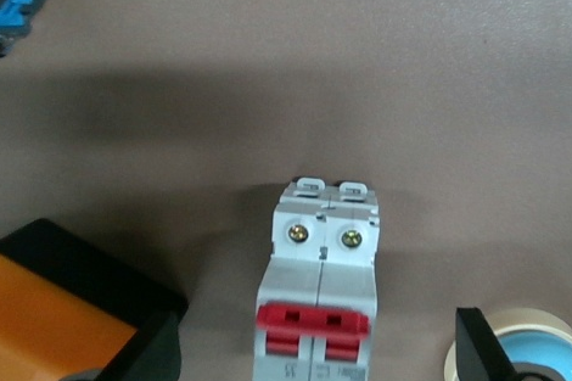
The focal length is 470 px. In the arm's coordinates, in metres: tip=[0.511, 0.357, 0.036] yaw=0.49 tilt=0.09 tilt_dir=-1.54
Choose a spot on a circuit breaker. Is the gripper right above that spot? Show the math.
Circuit breaker: at (318, 328)
Spot straight below the gripper: (317, 318)
Gap right in the picture ~ 0.003 m
Gap up in the picture ~ 0.016 m, ignoring height (the point only appears below the landing spot because of the viewpoint)
Picture right, in the arm's axes = (cos(yaw), sin(yaw)) = (cos(0.49), sin(0.49)) = (0.882, 0.471)
Picture up, in the arm's axes = (-sin(yaw), cos(yaw)) = (-0.471, 0.882)
Move = gap right * picture right + gap up * picture up = 0.003 * (0.882, 0.471) + 0.016 * (-0.471, 0.882) = (-0.005, 0.016) m
Target = tip + move = (0.511, 0.357) + (-0.005, 0.016) = (0.506, 0.373) m
Length of the move = sqrt((-0.005)**2 + 0.016**2) = 0.017 m
Lined up (within 0.02 m)? 0.017 < 0.02, so yes
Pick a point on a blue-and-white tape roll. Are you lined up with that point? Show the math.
Blue-and-white tape roll: at (530, 347)
Spot straight below the gripper: (317, 318)
Gap right in the picture ~ 0.081 m
Gap up in the picture ~ -0.024 m
Picture right, in the arm's axes = (cos(yaw), sin(yaw)) = (cos(0.49), sin(0.49)) = (0.882, 0.471)
Picture up, in the arm's axes = (-sin(yaw), cos(yaw)) = (-0.471, 0.882)
Move = gap right * picture right + gap up * picture up = 0.081 * (0.882, 0.471) + (-0.024) * (-0.471, 0.882) = (0.083, 0.017) m
Target = tip + move = (0.511, 0.357) + (0.083, 0.017) = (0.594, 0.374) m
Length of the move = sqrt(0.083**2 + 0.017**2) = 0.085 m
Lined up (within 0.02 m)? 0.085 >= 0.02, so no
